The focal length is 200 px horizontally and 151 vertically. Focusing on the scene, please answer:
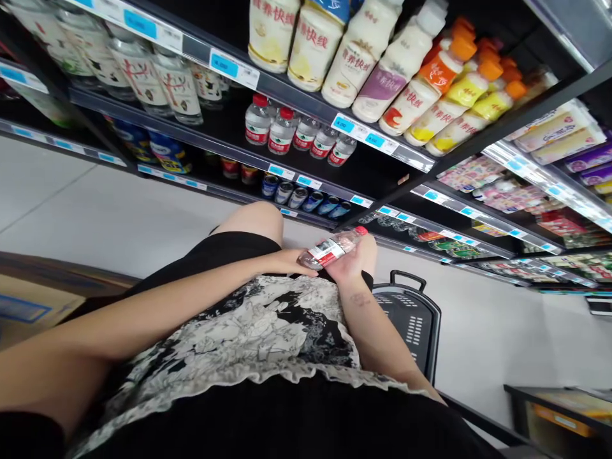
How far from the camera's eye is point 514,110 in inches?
11.25

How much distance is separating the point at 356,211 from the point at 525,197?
600 mm

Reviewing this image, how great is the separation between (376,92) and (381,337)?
1.907 feet

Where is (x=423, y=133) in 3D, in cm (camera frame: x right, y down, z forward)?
(25.6, -28.1, 39.4)

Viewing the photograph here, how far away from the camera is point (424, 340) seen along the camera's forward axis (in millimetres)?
691

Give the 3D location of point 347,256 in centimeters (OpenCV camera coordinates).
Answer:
(9.9, 8.5, 46.8)

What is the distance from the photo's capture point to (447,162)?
0.424m

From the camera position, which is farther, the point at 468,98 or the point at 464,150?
the point at 464,150

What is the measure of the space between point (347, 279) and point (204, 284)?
0.821ft

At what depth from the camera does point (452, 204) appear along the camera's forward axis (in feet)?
1.884

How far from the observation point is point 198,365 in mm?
240

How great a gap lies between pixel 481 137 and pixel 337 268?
1.587ft

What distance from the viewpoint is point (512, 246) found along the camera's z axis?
88.0 cm

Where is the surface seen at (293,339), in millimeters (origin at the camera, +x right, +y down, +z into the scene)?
(-12, 180, 263)

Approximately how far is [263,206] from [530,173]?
66.7 cm

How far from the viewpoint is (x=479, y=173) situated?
0.486m

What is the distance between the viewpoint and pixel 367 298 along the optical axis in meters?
0.383

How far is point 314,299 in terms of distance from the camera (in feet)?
1.220

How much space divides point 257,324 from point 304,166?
105.0cm
